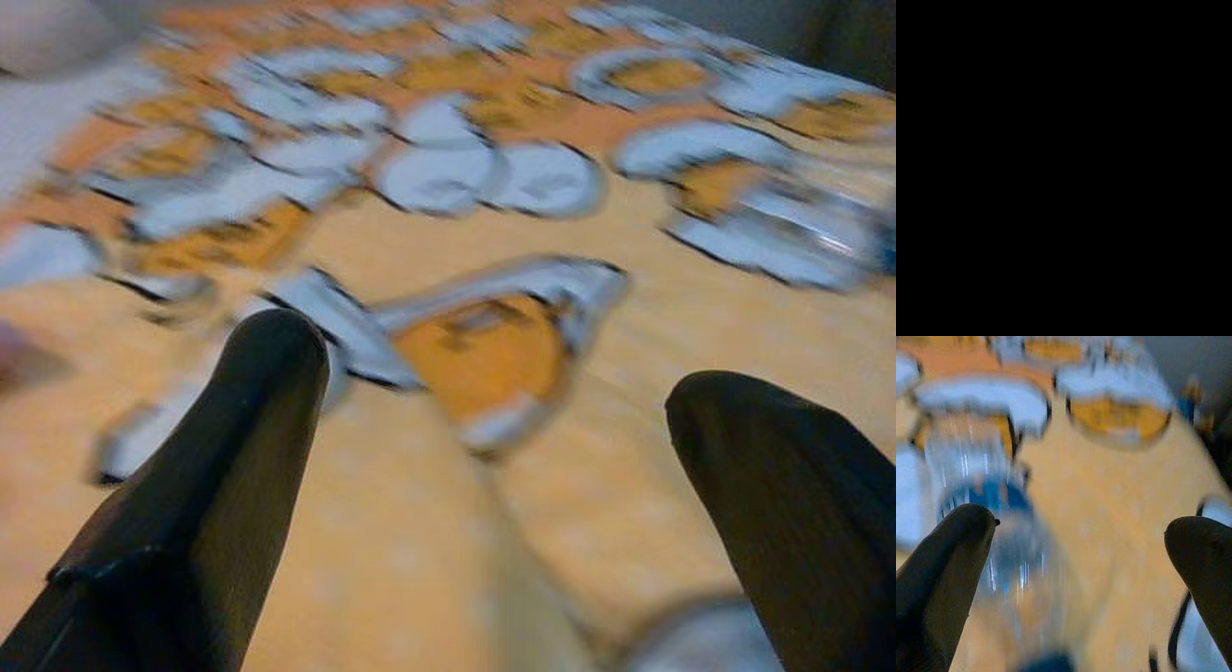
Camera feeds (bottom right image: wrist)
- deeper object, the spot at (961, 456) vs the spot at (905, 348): the spot at (905, 348)
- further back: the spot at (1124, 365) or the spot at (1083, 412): the spot at (1124, 365)
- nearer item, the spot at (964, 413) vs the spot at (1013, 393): the spot at (964, 413)
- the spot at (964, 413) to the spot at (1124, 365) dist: 32.6 cm
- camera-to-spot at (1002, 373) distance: 39.0 cm
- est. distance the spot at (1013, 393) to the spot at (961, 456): 14.1 cm
